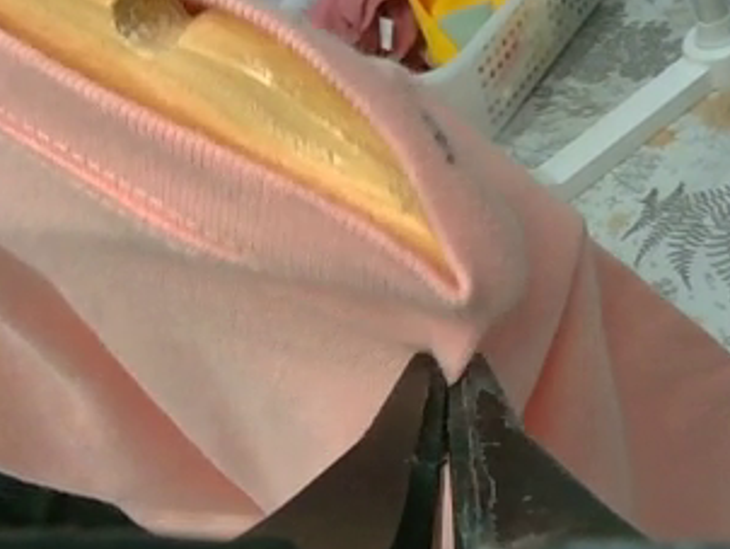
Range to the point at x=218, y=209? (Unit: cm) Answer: roughly 13.3 cm
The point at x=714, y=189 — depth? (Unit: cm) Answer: roughly 60.3 cm
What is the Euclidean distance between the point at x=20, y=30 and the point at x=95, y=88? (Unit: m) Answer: roughly 0.014 m
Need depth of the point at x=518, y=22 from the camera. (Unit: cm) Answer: roughly 69.4 cm
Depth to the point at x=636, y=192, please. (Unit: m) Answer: roughly 0.636 m
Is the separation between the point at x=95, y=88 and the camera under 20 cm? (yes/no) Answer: yes
